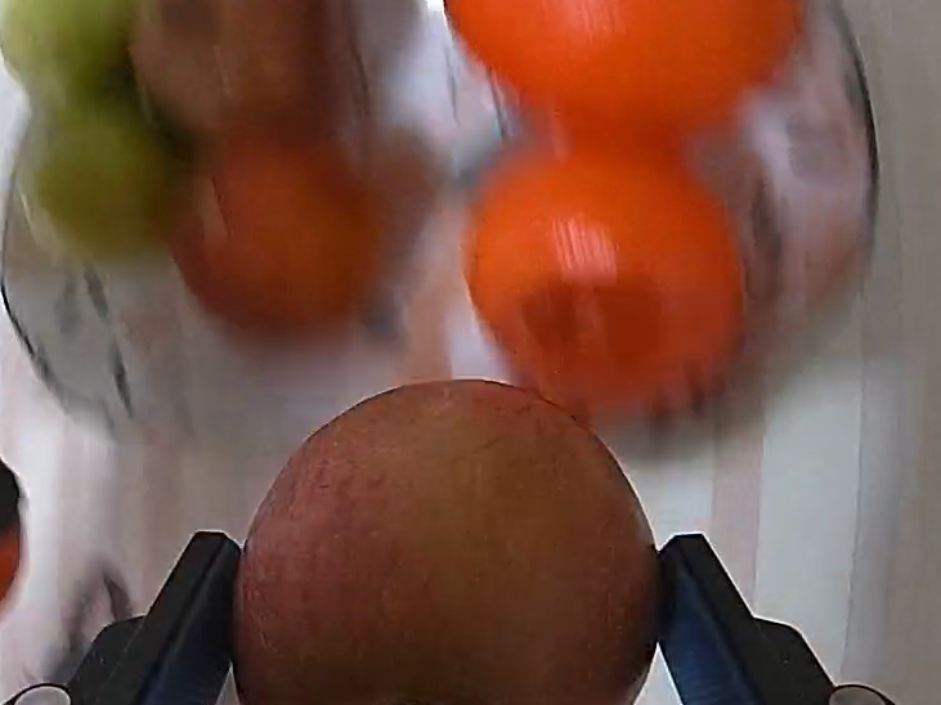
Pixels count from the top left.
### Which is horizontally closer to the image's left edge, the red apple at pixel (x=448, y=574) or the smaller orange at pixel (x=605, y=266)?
the red apple

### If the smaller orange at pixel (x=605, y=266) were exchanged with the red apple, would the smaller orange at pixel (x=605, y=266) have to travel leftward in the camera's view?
yes

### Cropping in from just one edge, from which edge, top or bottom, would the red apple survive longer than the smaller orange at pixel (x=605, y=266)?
top

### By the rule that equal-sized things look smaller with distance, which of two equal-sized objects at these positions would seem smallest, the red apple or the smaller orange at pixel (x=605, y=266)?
the smaller orange

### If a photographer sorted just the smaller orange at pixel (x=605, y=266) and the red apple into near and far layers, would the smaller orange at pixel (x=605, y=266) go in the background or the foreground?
the background

